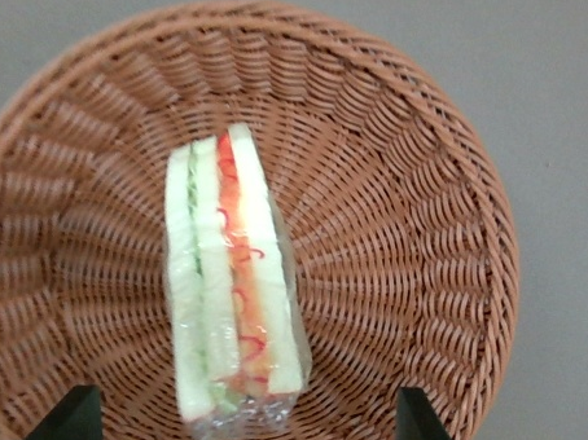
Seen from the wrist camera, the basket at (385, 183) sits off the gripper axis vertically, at 0.060 meters up.
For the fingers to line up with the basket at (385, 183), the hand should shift 0.069 meters right.
